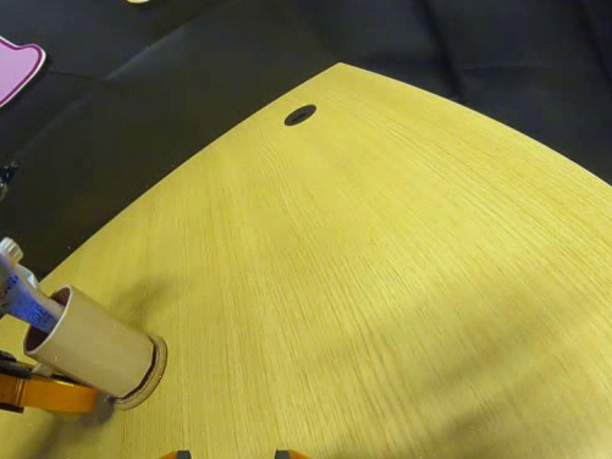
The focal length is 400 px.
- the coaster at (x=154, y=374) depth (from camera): 11.8 in
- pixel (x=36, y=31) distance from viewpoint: 16.5 in
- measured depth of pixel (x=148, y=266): 18.4 in
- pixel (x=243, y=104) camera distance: 25.4 in
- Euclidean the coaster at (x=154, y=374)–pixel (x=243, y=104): 20.5 in
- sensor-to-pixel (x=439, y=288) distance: 9.2 in
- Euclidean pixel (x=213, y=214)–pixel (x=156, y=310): 6.0 in
